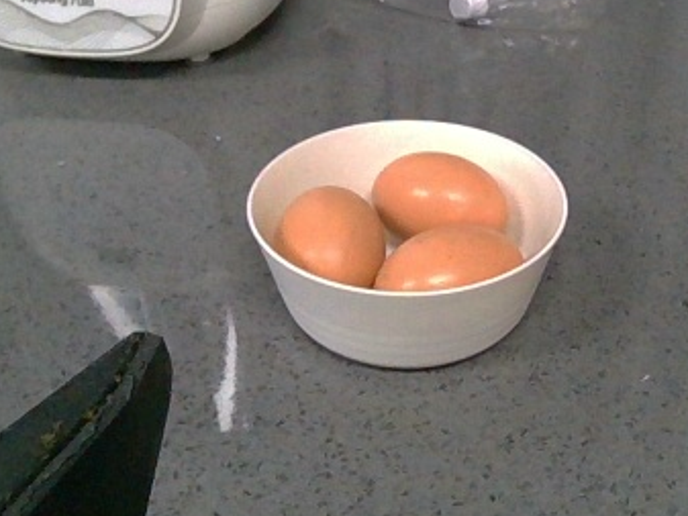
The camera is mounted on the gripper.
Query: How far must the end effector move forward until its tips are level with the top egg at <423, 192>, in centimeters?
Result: Around 20.0 centimeters.
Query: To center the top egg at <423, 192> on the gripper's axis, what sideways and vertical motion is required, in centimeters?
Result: 0.7 centimeters left / 9.9 centimeters down.
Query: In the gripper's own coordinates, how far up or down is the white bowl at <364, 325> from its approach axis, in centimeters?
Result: 10.7 centimeters down.
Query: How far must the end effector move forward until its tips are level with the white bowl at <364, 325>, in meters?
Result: Around 0.130 meters.
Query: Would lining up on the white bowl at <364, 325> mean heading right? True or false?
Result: False.
